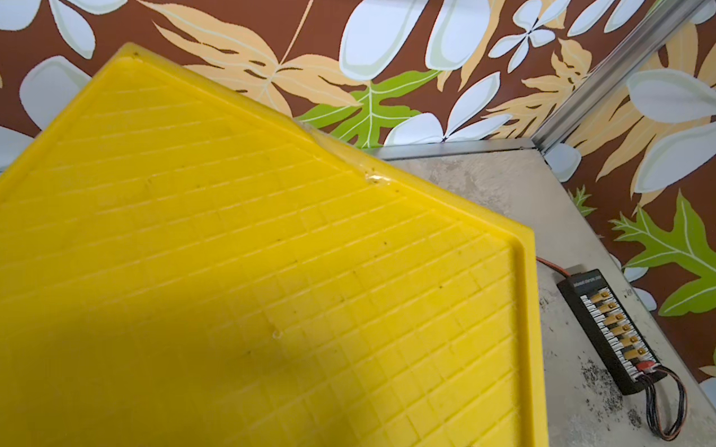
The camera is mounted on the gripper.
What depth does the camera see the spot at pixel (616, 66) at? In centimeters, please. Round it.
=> ~64 centimeters
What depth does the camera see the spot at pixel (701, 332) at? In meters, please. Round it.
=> ~0.59 meters
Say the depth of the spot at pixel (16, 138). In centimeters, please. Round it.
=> ~32 centimeters
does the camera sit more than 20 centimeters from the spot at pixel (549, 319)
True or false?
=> true
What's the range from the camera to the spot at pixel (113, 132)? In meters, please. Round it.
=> ~0.13 meters
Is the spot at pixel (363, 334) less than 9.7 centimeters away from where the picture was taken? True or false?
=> false
